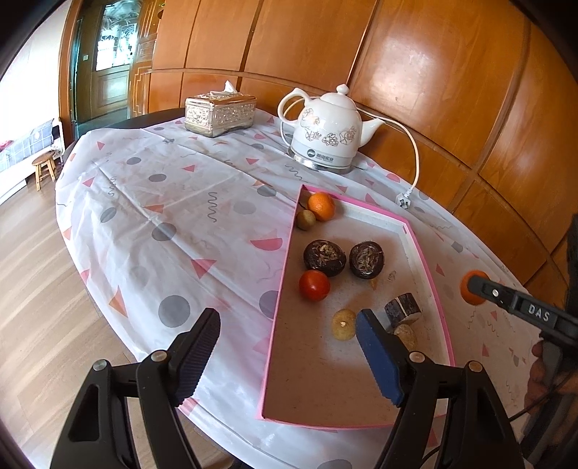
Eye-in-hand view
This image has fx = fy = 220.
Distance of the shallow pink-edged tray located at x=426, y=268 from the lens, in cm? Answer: The depth is 25.3 centimeters.
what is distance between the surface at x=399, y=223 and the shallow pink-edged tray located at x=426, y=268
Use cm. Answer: Roughly 10.3 centimeters.
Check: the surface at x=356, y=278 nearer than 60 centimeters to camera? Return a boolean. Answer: True
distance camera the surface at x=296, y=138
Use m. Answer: 0.435 meters.
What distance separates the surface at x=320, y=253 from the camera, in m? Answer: Depth: 0.227 meters.
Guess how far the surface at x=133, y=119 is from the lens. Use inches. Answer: Maybe 19.6 inches.
